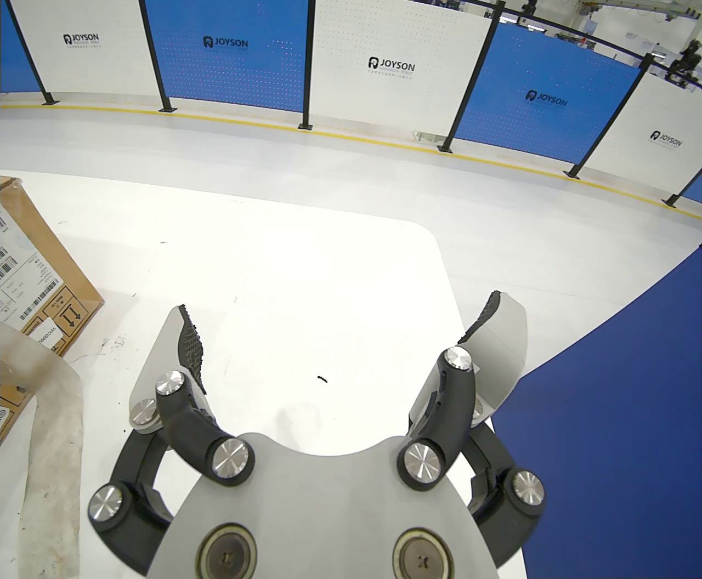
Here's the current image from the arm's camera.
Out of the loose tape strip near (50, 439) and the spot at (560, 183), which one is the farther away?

The spot at (560, 183).

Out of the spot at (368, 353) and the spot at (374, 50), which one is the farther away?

The spot at (374, 50).

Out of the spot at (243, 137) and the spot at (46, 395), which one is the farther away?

The spot at (243, 137).

